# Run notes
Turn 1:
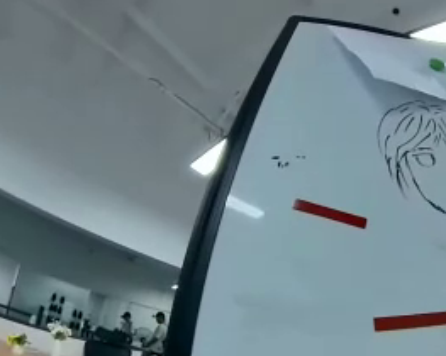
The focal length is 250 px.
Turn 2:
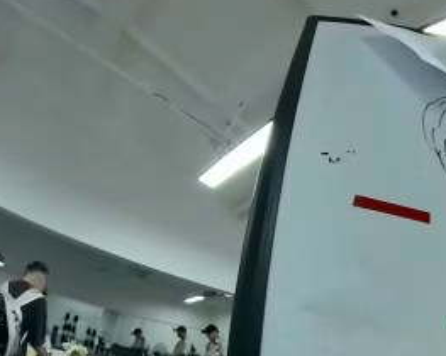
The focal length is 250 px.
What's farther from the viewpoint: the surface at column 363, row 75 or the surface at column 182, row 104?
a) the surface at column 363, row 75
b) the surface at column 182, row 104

b

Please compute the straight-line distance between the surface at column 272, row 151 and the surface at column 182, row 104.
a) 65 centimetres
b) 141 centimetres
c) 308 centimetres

c

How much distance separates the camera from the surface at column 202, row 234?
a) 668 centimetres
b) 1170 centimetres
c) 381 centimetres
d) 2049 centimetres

c

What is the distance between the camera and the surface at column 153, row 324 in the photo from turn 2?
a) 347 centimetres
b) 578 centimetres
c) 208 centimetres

a

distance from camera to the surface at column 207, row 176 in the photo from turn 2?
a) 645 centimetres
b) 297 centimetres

b

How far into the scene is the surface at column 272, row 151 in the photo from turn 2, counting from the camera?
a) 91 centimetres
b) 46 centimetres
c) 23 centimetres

c

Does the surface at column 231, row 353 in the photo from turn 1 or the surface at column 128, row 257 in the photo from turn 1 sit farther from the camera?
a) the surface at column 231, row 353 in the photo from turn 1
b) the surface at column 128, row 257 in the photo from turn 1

b

